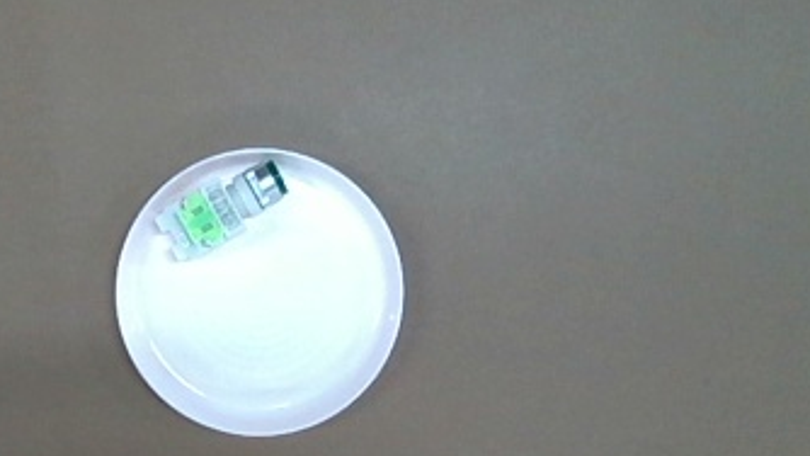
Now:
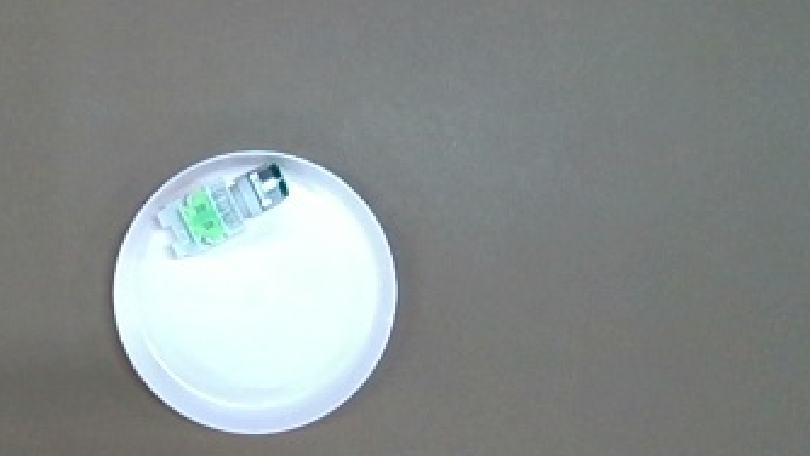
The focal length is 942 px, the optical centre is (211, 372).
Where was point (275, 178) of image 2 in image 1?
[272, 175]
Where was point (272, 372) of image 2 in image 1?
[281, 372]
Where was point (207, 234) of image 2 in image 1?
[206, 236]
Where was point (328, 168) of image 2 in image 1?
[327, 162]
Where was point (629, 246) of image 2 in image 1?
[643, 224]
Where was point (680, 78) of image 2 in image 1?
[689, 47]
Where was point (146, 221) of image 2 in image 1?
[145, 226]
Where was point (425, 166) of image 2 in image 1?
[426, 154]
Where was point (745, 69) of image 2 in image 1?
[758, 33]
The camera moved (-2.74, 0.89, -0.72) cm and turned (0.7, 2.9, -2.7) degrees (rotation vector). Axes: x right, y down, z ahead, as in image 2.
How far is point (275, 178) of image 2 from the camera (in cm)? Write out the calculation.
In image 1: (272, 175)
Lens distortion: small
With the camera's turn undone = (272, 175) rotated by (-0.7, -2.9, 2.7) degrees = (233, 189)
Disparity in x = 233 − 275 = -42 px
Pixels from centre = 233 − 211 = 22 px
Depth = (focal length × move right − pixels from centre × move ahead) / disparity = (942 × (-2.74) − 22 × (-0.72)) / (-42) = (-2581.08 − (-15.84)) / (-42) = -2565.24 / (-42) = 61.1 cm
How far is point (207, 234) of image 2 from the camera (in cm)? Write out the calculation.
In image 1: (206, 236)
Lens distortion: small
With the camera's turn undone = (206, 236) rotated by (-0.7, -2.9, 2.7) degrees = (164, 246)
Disparity in x = 164 − 207 = -43 px
Pixels from centre = 164 − 211 = -47 px
Depth = (focal length × move right − pixels from centre × move ahead) / disparity = (942 × (-2.74) − (-47) × (-0.72)) / (-43) = (-2581.08 − 33.84) / (-43) = -2614.92 / (-43) = 60.8 cm
